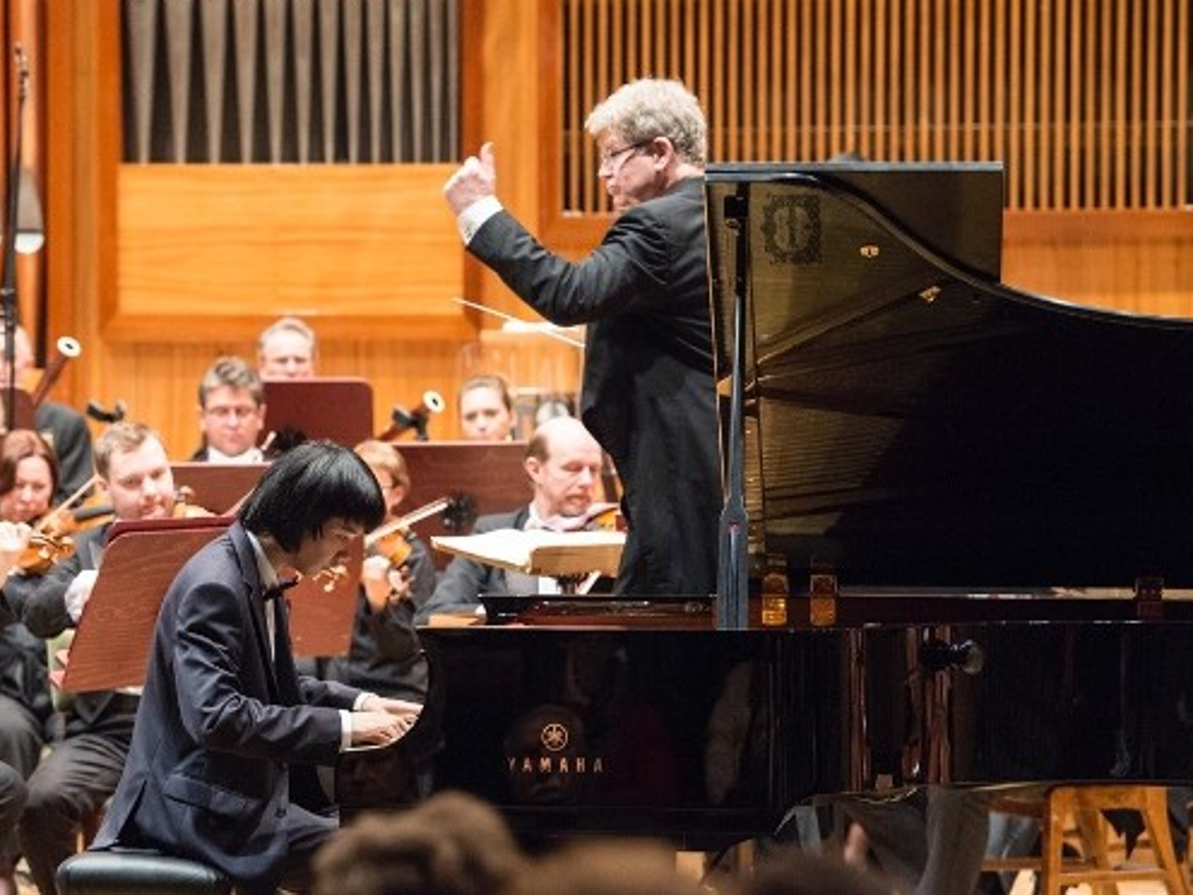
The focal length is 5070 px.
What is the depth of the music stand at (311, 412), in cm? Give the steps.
Opposite edges: (264, 412), (373, 412)
True size ≈ 29.4 cm
Size in the image = 373 - 264 = 109 px
Depth = focal length × true size / size in the image = 5070 × 29.4 / 109 = 1367.5 cm
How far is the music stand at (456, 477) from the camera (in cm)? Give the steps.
Opposite edges: (407, 489), (531, 489)
True size ≈ 30.2 cm
Size in the image = 531 - 407 = 124 px
Depth = focal length × true size / size in the image = 5070 × 30.2 / 124 = 1234.8 cm
